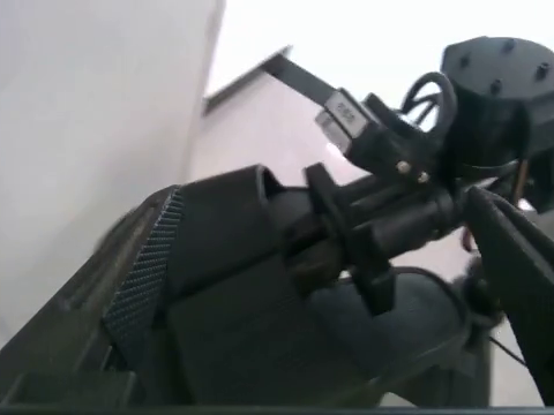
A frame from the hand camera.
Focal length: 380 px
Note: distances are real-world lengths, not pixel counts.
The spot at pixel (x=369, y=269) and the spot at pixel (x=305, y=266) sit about four centimetres from each other.
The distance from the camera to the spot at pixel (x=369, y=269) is twenty-one centimetres.
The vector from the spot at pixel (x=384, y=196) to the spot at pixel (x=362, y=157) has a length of five centimetres.
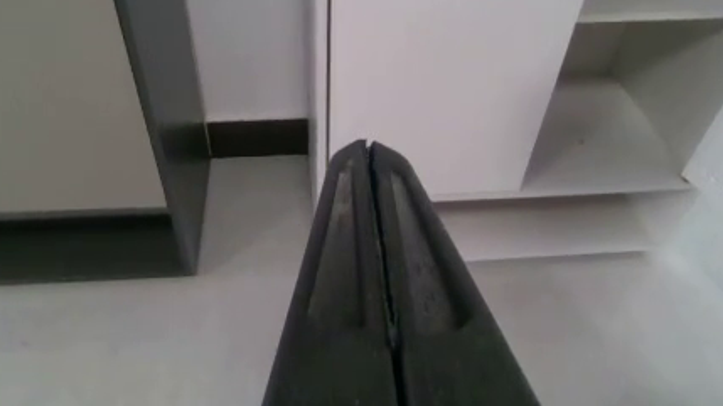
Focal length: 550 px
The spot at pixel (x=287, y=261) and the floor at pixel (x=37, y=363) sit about thirty centimetres from each other.
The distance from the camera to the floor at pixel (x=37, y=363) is fifty-nine centimetres.
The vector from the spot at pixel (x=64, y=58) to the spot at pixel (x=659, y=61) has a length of sixty-six centimetres.
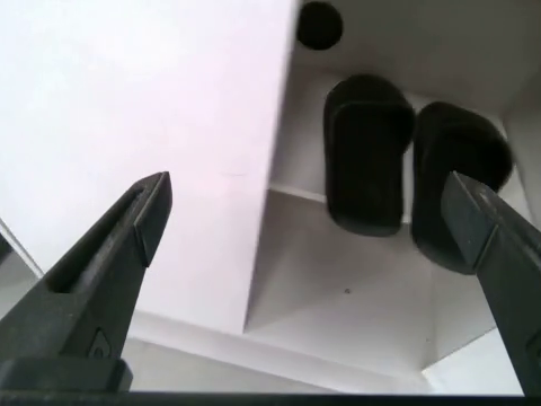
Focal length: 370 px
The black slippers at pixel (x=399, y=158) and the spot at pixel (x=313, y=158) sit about eight centimetres from each other.
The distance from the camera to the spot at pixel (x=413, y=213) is thirty-two centimetres.
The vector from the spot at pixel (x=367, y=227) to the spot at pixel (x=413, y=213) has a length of four centimetres.
